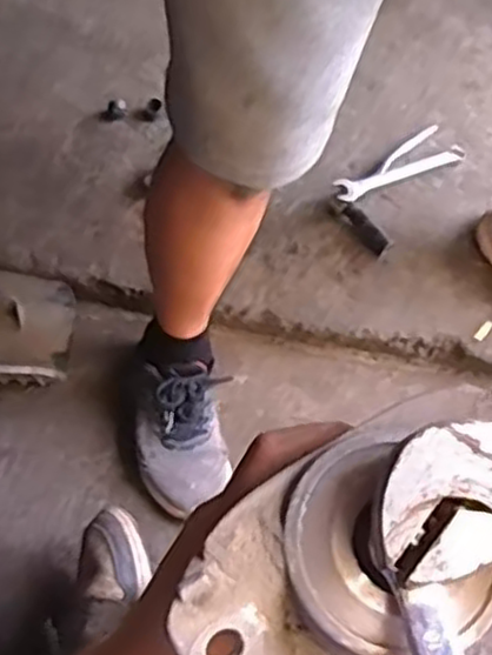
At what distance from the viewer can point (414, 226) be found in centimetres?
120.9

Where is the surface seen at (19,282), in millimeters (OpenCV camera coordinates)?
(-307, -60, 1108)

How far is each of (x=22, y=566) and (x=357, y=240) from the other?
62.0 cm

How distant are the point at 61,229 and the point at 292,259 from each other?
0.32 meters

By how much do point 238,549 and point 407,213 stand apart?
1.02 metres

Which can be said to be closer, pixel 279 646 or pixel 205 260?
pixel 279 646

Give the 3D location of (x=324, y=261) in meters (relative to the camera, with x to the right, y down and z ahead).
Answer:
(0.104, -0.087, 1.166)

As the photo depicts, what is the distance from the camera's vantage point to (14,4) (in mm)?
1220

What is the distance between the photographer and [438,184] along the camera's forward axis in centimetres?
126.2

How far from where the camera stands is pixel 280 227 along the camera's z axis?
118.7cm

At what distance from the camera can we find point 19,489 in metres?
0.96

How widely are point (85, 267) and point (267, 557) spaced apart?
912 mm

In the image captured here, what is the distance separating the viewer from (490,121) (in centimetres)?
133.8

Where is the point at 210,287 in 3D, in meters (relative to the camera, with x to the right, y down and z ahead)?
(-0.041, -0.042, 0.909)

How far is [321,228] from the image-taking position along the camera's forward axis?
1.19m

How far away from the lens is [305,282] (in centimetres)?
115.0

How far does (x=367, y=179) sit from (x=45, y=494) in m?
0.62

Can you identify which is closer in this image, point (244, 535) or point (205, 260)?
point (244, 535)

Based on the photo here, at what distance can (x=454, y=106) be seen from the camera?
1346mm

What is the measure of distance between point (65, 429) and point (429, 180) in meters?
0.64
